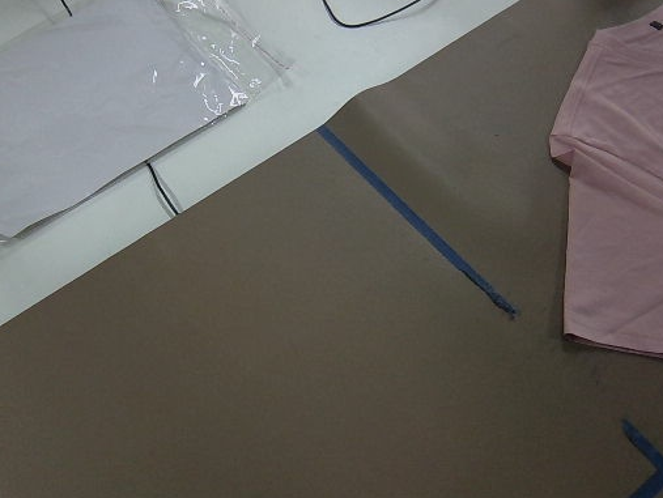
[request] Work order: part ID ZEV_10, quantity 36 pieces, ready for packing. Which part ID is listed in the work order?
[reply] ZEV_10
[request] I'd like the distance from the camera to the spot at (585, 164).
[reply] 55 cm.
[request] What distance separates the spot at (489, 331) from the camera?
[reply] 48 cm.
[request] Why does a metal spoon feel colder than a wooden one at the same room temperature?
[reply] Metal conducts heat away from your hand faster than wood does.
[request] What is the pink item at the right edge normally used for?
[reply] Wearing as clothing
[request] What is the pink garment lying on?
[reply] The brown sheet
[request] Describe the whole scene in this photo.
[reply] A brown sheet marked with strips of blue tape covers much of a white surface. A pink garment lies on the brown sheet at the right, partly out of view. At the upper left there is a pale item in clear plastic, and thin black cables are visible on the white surface.
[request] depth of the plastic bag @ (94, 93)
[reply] 76 cm.
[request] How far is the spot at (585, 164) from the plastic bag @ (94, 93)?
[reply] 58 cm.
